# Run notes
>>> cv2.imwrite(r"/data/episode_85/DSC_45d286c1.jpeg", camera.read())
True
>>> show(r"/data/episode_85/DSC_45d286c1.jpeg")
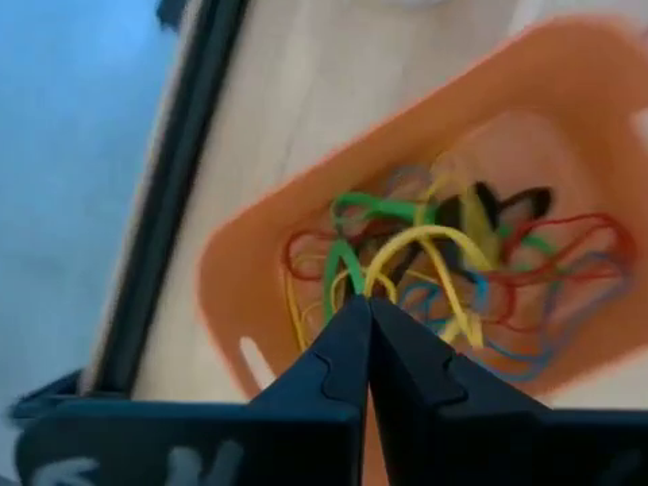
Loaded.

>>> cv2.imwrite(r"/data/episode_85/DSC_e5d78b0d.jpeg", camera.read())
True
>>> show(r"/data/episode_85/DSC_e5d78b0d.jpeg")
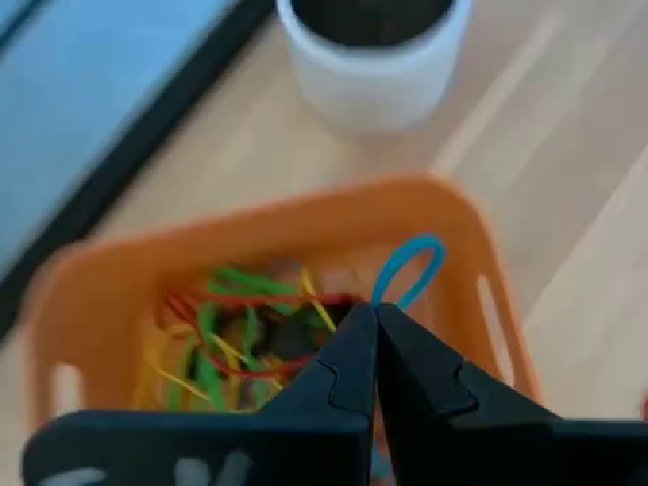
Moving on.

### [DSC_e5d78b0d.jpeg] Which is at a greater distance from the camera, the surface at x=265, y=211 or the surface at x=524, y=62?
surface at x=524, y=62

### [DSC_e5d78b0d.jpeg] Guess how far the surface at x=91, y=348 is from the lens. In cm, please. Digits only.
21.6

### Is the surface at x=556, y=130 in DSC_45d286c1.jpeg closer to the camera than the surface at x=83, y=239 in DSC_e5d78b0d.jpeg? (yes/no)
yes

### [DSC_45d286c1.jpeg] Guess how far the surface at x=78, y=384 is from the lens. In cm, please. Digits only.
28.6

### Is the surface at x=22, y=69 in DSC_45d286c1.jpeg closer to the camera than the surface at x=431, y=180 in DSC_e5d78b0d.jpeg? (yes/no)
no

